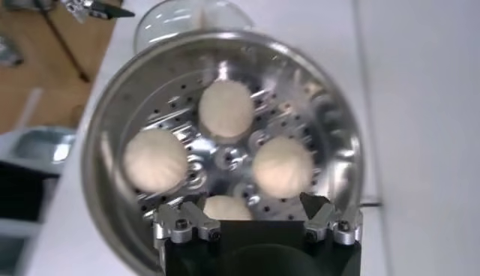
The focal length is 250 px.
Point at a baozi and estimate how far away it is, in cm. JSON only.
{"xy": [283, 166], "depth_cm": 28.9}
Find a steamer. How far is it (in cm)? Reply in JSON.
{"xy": [106, 113], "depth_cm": 27.3}
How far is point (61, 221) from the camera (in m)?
0.411
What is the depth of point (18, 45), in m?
1.389
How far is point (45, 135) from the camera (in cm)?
99.0
